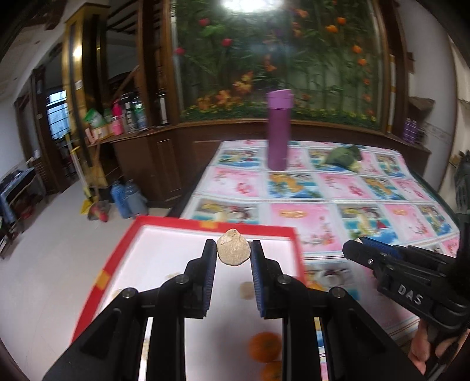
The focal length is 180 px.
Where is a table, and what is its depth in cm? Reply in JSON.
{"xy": [367, 188], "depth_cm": 39.3}
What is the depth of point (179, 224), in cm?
28.5
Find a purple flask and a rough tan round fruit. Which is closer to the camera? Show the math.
Purple flask: pixel (278, 129), depth ≈ 42.8 cm
Rough tan round fruit: pixel (233, 249), depth ≈ 11.5 cm
Compare the depths: 11.5 < 42.8
Answer: rough tan round fruit
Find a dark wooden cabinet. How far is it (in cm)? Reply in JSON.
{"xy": [164, 164], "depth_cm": 145.2}
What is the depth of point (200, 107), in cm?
130.2
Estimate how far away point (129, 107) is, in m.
1.36
